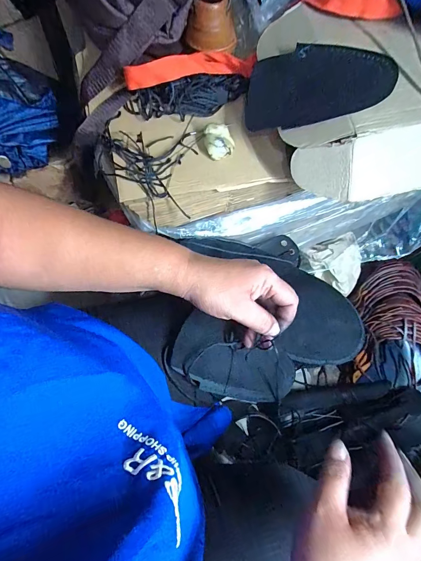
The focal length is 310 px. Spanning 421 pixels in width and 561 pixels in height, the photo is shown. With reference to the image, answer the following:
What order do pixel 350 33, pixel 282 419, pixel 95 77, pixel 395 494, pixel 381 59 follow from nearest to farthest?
pixel 395 494, pixel 381 59, pixel 350 33, pixel 95 77, pixel 282 419

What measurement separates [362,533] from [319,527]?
0.095 ft

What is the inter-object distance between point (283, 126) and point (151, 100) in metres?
0.17

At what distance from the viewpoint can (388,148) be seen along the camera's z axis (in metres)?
0.32

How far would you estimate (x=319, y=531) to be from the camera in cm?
22.3

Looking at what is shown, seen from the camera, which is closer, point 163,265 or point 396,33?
point 163,265

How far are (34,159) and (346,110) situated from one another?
1.413 ft

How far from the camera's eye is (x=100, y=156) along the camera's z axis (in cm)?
39.4

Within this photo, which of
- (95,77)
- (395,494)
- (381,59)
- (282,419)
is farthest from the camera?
(282,419)

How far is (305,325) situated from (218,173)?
0.22 metres

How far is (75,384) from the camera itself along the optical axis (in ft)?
0.63

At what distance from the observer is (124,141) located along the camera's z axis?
15.06 inches

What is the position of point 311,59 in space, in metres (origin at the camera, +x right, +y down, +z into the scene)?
(0.111, -0.244, 0.338)

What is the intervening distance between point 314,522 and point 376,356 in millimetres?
568

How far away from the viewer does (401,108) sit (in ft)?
1.00

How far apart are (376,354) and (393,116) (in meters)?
0.56

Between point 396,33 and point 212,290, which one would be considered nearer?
point 212,290

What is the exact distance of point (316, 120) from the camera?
1.070ft

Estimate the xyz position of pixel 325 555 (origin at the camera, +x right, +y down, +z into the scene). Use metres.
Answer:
(0.080, 0.192, 0.214)

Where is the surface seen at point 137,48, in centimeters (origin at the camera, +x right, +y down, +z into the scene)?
(-8.8, -27.9, 36.9)

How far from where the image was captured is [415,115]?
12.00 inches

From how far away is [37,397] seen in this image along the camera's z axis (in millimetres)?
171

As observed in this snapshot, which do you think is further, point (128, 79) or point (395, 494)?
point (128, 79)
